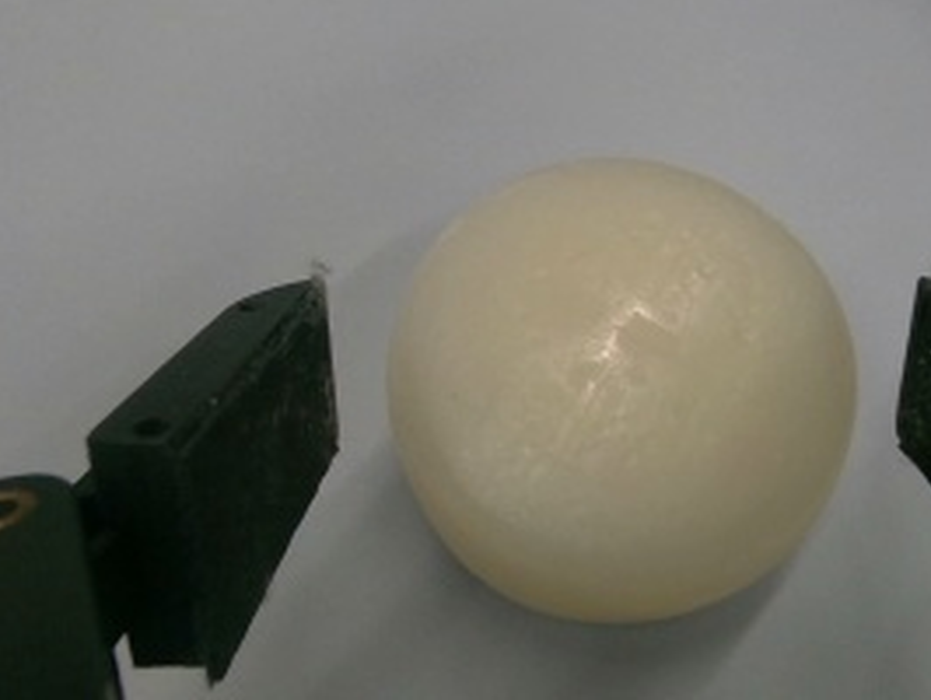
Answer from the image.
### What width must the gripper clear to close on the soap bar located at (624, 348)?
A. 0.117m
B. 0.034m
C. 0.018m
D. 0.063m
D

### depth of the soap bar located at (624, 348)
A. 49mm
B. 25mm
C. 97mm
C

